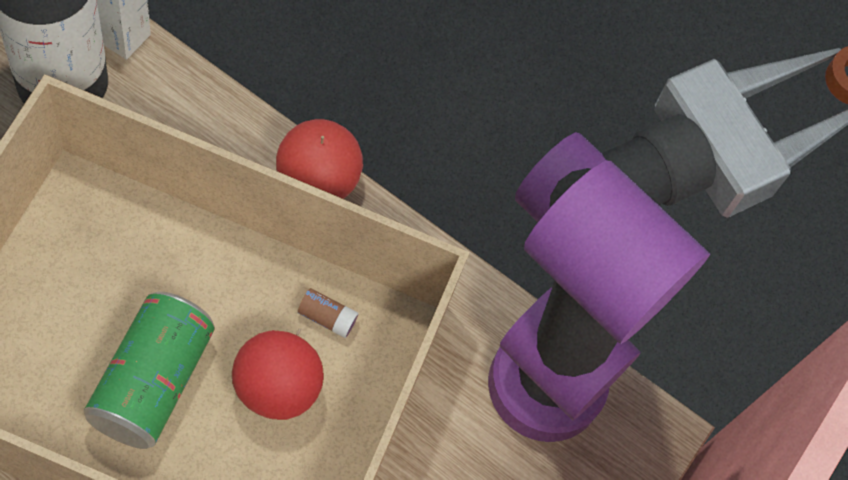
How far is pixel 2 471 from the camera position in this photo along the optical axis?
106.2cm

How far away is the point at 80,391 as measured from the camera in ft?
3.602

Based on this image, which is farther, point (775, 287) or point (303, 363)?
point (775, 287)

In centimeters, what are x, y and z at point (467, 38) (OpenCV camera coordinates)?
(8.3, -38.6, 241.9)

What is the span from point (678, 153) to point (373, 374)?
1.097ft

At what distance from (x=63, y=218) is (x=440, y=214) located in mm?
1138

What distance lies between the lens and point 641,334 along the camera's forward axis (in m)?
2.196

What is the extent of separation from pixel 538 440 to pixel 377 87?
1308 millimetres

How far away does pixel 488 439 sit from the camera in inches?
44.60

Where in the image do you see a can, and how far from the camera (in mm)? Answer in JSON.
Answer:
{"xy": [150, 370], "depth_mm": 1047}

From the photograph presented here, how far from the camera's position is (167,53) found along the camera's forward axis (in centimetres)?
126.3

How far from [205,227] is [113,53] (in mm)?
215

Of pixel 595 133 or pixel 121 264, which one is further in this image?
pixel 595 133

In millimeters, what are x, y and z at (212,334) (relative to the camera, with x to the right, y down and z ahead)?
(-185, 83, 1106)

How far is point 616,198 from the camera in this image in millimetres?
794

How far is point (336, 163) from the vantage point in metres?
1.155

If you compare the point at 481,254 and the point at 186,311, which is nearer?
the point at 186,311

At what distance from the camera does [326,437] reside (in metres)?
1.110
